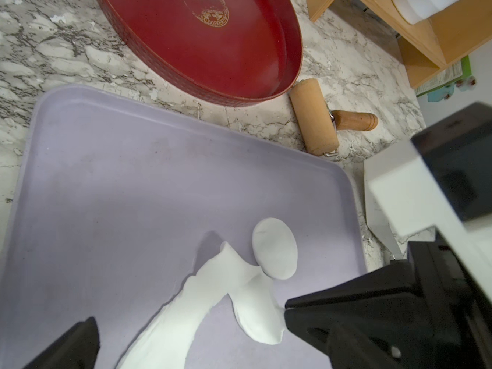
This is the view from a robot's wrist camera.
Per the wrist feed, pointing the jaws at the wooden roller needs a move up.
Per the wrist feed, pointing the jaws at the round red tray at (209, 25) needs a move up.
Right now, the dough at (273, 238) is 0.194 metres from the gripper tips.
Counting only the direction the gripper points, the round red tray is ahead of the jaw tips by 0.318 metres.
Projected onto the approach axis, the distance from the fingertips to the wooden roller comes to 0.271 metres.
The lateral shift required before the jaws line up with the wooden roller is 0.141 metres right.
